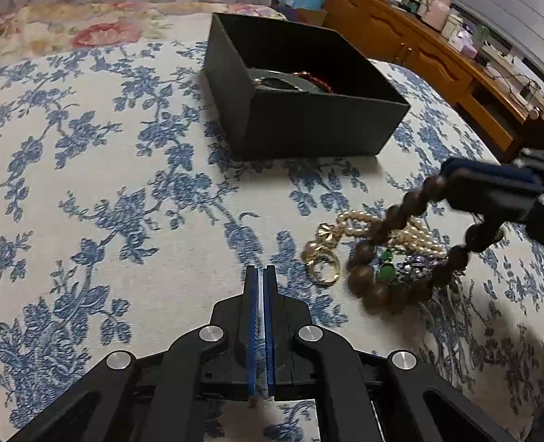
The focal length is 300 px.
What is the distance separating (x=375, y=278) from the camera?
16.8 cm

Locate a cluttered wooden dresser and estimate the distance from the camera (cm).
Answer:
[432,31], 117.6 cm

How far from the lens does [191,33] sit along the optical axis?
86.3 centimetres

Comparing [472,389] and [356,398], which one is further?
[472,389]

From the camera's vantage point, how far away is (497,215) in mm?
103

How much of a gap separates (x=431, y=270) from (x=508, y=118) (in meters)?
1.333

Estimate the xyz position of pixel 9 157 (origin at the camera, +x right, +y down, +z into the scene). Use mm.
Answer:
(-174, -39, 137)

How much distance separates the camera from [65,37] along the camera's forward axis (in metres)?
0.685

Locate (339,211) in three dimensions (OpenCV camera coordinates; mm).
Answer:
(45, -6, 193)

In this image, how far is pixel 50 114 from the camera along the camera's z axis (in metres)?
0.165

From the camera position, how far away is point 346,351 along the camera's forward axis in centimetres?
7.3

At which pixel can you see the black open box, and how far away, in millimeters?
(306, 113), 170 millimeters

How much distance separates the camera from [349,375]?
0.212 feet

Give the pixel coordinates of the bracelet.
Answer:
(380, 258)

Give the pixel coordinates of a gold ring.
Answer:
(322, 272)

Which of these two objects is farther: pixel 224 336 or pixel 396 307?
pixel 396 307

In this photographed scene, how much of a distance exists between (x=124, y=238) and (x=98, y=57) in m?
0.200

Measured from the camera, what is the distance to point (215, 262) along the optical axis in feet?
0.487

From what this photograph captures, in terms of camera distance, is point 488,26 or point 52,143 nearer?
point 52,143

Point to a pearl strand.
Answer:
(360, 220)

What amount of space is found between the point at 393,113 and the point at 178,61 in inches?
7.72

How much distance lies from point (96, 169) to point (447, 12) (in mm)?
1813
